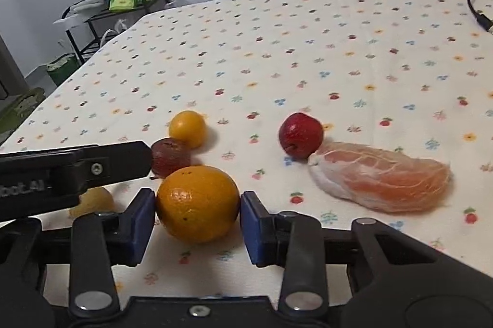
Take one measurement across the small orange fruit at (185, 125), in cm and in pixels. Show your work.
True size ~ 2.4 cm
Edge pixels: (172, 118), (205, 136)
Size in pixels = sqrt((205 - 172)**2 + (136 - 118)**2) = 38 px
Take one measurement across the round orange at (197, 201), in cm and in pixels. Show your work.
True size ~ 3.0 cm
Edge pixels: (197, 165), (197, 242)
Size in pixels = 242 - 165 = 77 px
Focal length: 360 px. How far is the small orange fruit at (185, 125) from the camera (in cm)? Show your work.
Depth = focal length * true size / size in pixels = 360 * 2.4 / 38 = 22.7 cm
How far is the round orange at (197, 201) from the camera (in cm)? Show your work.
Depth = focal length * true size / size in pixels = 360 * 3.0 / 77 = 14.0 cm
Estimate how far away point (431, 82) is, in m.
0.204
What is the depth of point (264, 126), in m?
0.228
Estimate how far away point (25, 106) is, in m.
2.345
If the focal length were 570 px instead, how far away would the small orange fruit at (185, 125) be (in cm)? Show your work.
Depth = focal length * true size / size in pixels = 570 * 2.4 / 38 = 36.0 cm
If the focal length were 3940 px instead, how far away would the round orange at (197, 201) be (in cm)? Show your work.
Depth = focal length * true size / size in pixels = 3940 * 3.0 / 77 = 153.5 cm
